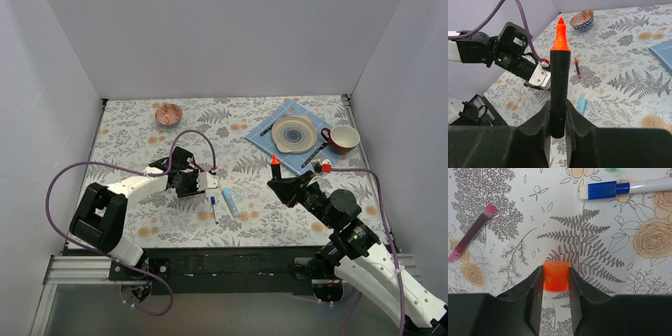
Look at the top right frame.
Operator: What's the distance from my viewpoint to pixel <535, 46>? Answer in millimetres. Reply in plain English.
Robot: It's 793 millimetres away.
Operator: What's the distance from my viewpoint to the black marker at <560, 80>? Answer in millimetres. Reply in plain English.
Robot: It's 108 millimetres away.
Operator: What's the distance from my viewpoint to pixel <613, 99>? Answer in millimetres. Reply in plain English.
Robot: It's 382 millimetres away.
